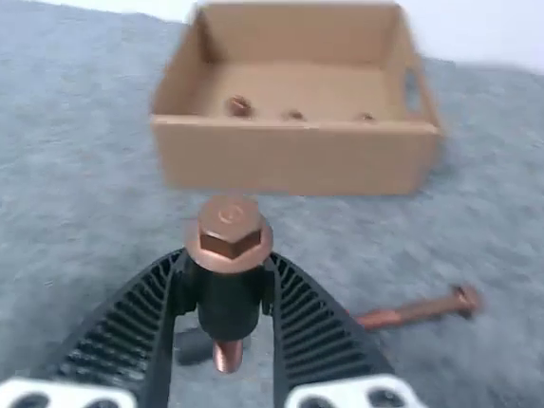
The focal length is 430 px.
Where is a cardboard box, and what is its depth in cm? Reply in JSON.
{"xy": [334, 64], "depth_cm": 44.0}
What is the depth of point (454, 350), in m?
0.242
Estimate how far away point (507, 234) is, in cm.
29.4
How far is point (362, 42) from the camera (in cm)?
42.1
